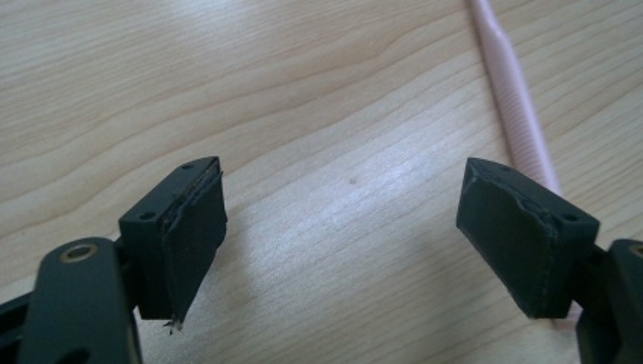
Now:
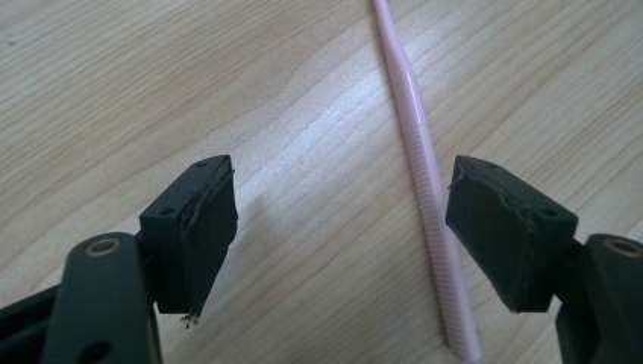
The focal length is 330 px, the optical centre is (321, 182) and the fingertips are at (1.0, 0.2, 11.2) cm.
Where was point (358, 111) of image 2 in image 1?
[453, 80]
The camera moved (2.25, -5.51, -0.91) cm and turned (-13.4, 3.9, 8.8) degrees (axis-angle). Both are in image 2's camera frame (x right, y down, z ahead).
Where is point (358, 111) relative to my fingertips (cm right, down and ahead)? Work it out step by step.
Same point in image 1: (453, 80)
Lens distortion: small
With the camera's turn undone = (453, 80) rotated by (13.4, -3.9, -8.8) degrees = (416, -29)
Disparity in y = -29 - 111 = -140 px
Pixels from centre = -29 - 182 = -211 px
Depth = (focal length * move down - pixels from centre * move ahead) / disparity = (330 * (-5.51) - (-211) * (-0.91)) / (-140) = (-1818.3 - 192.01) / (-140) = -2010.31 / (-140) = 14.4 cm
Right of the camera = (x - centre x) * depth / focal length = (358 - 321) * 14.4 / 330 = 1.6 cm
Down from the camera = (y - centre y) * depth / focal length = (111 - 182) * 14.4 / 330 = -3.1 cm
Offset = (right, down, depth) - fingertips = (1.6, -3.1, 14.4) - (1.0, 0.2, 11.2) = (0.6, -3.3, 3.2) cm
Between the fingers? no
